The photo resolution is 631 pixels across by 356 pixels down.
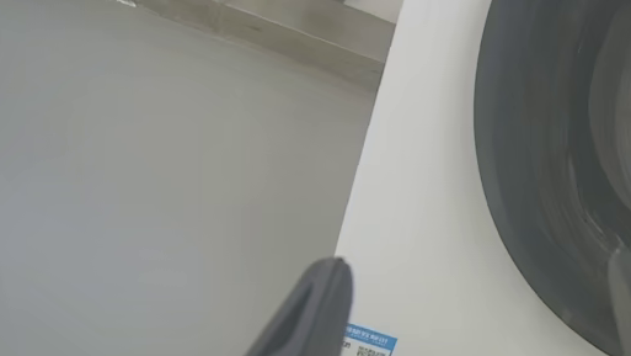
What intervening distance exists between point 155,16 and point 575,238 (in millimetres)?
1127

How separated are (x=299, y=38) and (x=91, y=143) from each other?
0.472 metres

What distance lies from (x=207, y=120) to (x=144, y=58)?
0.693 ft

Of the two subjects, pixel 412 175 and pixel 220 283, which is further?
pixel 220 283

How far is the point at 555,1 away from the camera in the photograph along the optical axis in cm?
34.7

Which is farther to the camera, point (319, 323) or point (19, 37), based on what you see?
point (19, 37)

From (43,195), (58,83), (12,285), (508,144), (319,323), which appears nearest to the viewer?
(319,323)

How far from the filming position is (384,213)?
48.6 cm

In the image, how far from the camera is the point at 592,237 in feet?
1.363

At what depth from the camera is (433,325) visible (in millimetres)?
528

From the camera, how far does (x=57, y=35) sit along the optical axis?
1.198m

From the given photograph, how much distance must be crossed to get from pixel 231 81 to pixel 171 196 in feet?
1.195

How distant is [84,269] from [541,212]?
53.6 cm

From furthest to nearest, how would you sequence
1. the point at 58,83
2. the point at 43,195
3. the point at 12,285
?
the point at 58,83 → the point at 43,195 → the point at 12,285

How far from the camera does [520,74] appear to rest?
372mm

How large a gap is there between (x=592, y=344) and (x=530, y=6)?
0.276 meters

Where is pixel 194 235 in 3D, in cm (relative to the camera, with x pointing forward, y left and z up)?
(83.5, 14.4, -7.5)

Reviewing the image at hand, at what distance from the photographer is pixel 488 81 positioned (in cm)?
38.2

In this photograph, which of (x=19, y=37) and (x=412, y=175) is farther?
(x=19, y=37)

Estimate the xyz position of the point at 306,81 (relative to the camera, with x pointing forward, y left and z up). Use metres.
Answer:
(1.258, 0.012, 0.188)

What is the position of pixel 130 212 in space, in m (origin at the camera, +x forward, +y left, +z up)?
(0.851, 0.221, -0.045)

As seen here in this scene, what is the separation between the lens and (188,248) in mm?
813

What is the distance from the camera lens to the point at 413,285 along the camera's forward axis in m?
0.513
